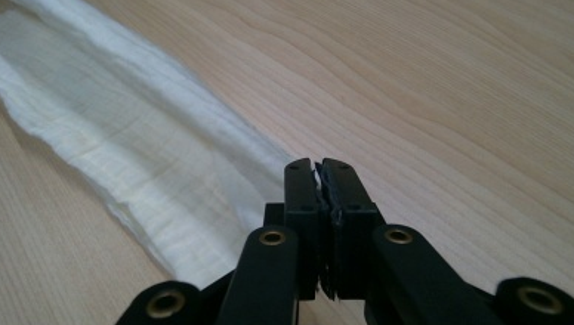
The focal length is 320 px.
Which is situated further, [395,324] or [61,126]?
[61,126]

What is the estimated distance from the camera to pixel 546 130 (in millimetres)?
179

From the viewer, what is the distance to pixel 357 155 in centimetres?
17.5

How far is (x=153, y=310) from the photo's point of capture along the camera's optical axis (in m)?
0.055

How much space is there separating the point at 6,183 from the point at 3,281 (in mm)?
55

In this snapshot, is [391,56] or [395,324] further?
[391,56]

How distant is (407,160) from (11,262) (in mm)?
200

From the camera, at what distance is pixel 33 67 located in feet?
0.723

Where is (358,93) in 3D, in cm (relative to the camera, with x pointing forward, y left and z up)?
(19.8, -4.4, 4.3)

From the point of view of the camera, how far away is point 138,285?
14.2 centimetres

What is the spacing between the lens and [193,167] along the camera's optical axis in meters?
0.173

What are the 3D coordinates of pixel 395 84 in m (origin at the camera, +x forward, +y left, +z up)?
(0.201, -0.068, 0.049)

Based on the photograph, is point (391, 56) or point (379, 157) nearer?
point (379, 157)

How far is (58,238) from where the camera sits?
155mm

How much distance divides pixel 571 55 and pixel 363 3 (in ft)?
0.474

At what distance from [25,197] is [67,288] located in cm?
6.0

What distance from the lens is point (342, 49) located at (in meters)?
0.220
